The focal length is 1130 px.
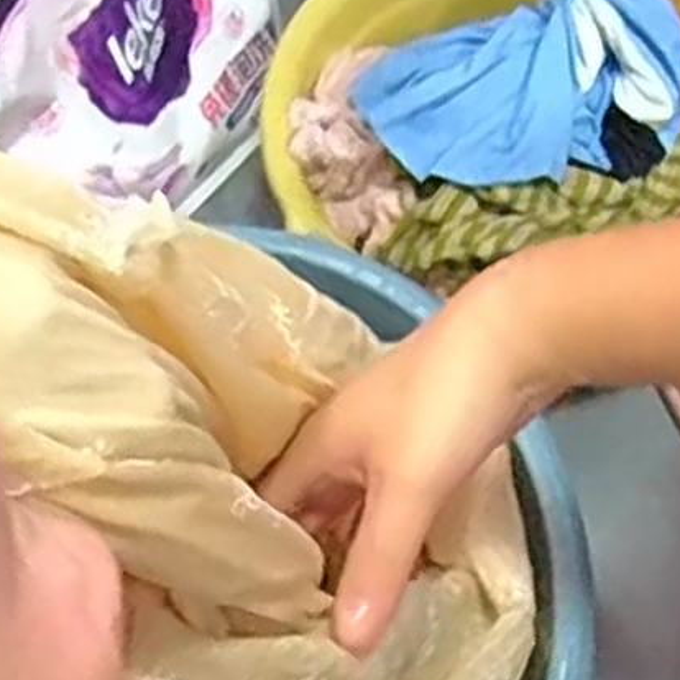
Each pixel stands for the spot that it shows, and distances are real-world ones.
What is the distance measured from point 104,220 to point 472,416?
0.164 metres

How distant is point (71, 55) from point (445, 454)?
54.1 centimetres

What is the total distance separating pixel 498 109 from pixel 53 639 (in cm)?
58.0

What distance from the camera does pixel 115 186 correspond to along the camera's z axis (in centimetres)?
86.0

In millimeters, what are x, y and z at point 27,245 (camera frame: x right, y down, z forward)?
(-57, -17, 211)

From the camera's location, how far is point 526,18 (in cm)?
73.2

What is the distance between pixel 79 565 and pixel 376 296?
49.9 centimetres

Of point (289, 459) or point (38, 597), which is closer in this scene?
point (38, 597)

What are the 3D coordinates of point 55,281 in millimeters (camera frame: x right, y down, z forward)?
(-52, -11, 211)

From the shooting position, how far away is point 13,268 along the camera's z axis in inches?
8.10

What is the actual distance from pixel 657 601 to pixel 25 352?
649mm

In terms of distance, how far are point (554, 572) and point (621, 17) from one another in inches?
14.37

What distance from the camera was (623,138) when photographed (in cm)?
75.5

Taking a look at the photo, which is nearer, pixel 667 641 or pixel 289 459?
pixel 289 459

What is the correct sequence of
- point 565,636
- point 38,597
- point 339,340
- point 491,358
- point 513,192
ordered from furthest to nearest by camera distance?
1. point 513,192
2. point 565,636
3. point 339,340
4. point 491,358
5. point 38,597

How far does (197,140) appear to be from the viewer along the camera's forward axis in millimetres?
908

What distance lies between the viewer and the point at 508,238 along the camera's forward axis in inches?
27.03

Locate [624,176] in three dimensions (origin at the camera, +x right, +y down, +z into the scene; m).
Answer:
(0.195, -0.112, 0.757)

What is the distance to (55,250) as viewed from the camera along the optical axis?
218mm

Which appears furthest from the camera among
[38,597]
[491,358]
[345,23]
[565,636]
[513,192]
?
[345,23]

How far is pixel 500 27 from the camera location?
726 mm

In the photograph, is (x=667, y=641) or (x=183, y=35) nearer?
(x=667, y=641)

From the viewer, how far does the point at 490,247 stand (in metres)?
0.690
